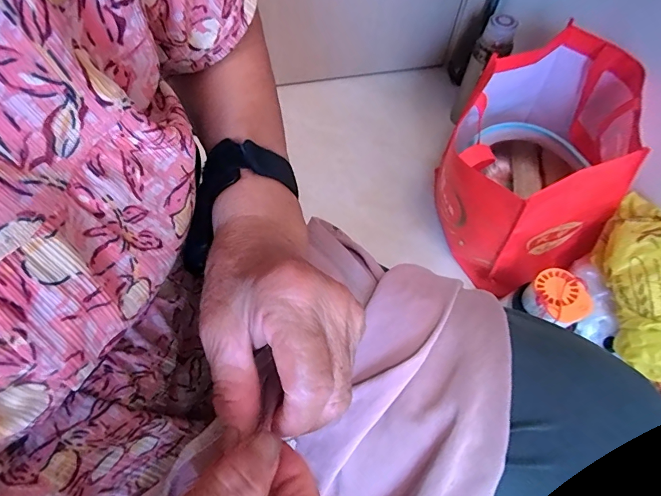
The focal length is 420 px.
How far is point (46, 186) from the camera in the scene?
0.454 ft

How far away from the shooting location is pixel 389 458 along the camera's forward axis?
0.244 meters

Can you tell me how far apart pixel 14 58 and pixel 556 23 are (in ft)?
3.353

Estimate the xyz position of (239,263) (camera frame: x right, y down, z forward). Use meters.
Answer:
(-0.044, 0.007, 0.198)

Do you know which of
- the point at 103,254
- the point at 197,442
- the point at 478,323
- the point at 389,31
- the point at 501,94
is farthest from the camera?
the point at 389,31

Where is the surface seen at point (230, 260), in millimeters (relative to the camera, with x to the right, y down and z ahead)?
(-48, 6, 200)

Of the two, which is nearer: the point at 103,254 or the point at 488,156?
the point at 103,254

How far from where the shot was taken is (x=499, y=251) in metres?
0.605

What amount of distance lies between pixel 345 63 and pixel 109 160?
950 millimetres

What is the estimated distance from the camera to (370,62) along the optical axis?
1027mm

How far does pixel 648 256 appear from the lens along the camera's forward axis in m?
0.527

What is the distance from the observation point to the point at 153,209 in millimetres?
180

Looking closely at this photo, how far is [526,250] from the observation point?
635mm

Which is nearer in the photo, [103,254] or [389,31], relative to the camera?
[103,254]

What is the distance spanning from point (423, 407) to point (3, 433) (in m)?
0.194

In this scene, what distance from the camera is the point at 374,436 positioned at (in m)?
0.249

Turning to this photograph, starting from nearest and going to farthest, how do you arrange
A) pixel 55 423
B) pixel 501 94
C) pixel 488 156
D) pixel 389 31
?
pixel 55 423 → pixel 488 156 → pixel 501 94 → pixel 389 31

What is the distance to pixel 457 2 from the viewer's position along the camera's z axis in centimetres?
95.6

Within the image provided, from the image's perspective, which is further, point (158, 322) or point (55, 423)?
point (158, 322)

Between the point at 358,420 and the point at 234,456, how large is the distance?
0.348 ft

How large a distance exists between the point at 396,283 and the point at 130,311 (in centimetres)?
16.8

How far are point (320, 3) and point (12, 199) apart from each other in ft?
3.020

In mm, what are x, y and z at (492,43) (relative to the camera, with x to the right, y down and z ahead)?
(308, -390, 819)
